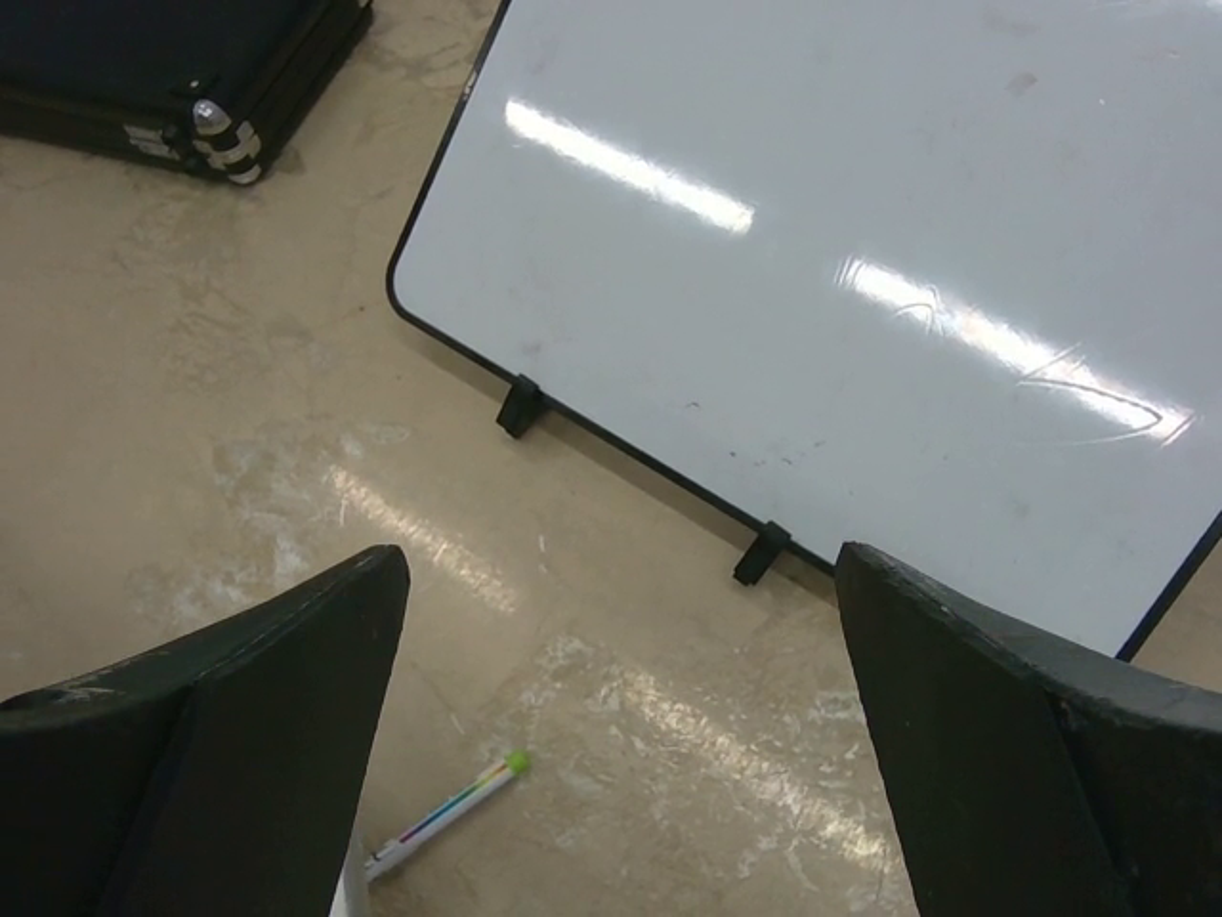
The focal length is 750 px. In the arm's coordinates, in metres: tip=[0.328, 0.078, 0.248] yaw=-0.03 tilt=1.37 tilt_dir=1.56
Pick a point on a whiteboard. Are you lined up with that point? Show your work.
Whiteboard: pixel (871, 262)
Where the gripper would land if lowered straight down: (651, 740)
Gap right in the picture ≈ 0.106 m
Gap up in the picture ≈ 0.191 m
Picture right, in the arm's axes = (cos(yaw), sin(yaw)) = (cos(-0.03), sin(-0.03)) = (1.000, -0.030)
Picture up, in the arm's axes = (-sin(yaw), cos(yaw)) = (0.030, 1.000)
Move = gap right × picture right + gap up × picture up = 0.106 × (1.000, -0.030) + 0.191 × (0.030, 1.000) = (0.112, 0.188) m
Goal = tip + move = (0.328, 0.078) + (0.112, 0.188) = (0.440, 0.266) m
Length of the move = √(0.112² + 0.188²) = 0.219 m
Lined up (within 0.02 m)? 0.219 ≥ 0.02, so no
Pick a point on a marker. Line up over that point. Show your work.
Marker: pixel (503, 772)
Where the gripper would land if lowered straight down: (651, 740)
Gap right in the picture ≈ -0.069 m
Gap up in the picture ≈ -0.015 m
Picture right, in the arm's axes = (cos(yaw), sin(yaw)) = (cos(-0.03), sin(-0.03)) = (1.000, -0.030)
Picture up, in the arm's axes = (-sin(yaw), cos(yaw)) = (0.030, 1.000)
Move = gap right × picture right + gap up × picture up = -0.069 × (1.000, -0.030) + (-0.015) × (0.030, 1.000) = (-0.069, -0.013) m
Goal = tip + move = (0.328, 0.078) + (-0.069, -0.013) = (0.259, 0.065) m
Length of the move = √((-0.069)² + (-0.013)²) = 0.070 m
Lined up before the move (within 0.02 m)? 0.070 ≥ 0.02, so no
